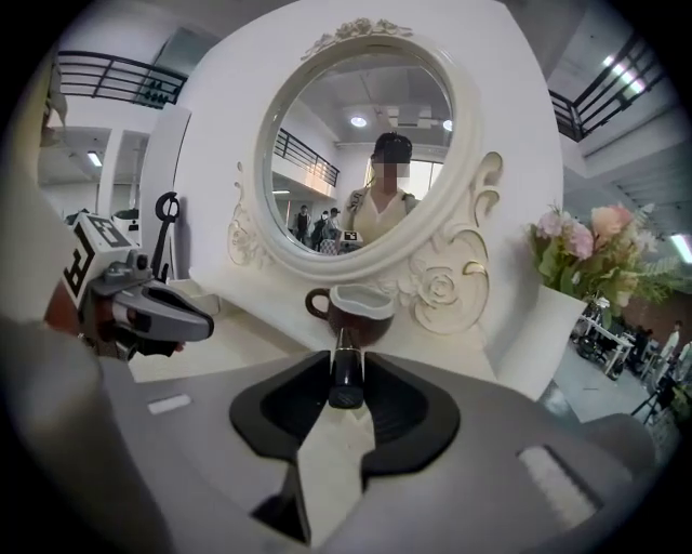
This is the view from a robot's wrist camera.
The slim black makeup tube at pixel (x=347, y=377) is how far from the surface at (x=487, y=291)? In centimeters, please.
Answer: Approx. 24.8 cm
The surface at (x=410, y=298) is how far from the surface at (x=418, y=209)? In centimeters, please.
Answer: Approx. 14.4 cm
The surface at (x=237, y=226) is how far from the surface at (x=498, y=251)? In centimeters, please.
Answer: Approx. 60.6 cm
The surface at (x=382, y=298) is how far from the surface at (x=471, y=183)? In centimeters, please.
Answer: Approx. 22.7 cm
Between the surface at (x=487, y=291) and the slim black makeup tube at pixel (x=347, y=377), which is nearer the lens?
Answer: The slim black makeup tube at pixel (x=347, y=377)
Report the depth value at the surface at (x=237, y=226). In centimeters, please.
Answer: Approx. 41.3 cm
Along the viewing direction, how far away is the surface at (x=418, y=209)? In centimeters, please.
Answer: Approx. 22.6 cm
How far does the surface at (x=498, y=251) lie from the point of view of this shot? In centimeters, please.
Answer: Approx. 19.7 cm
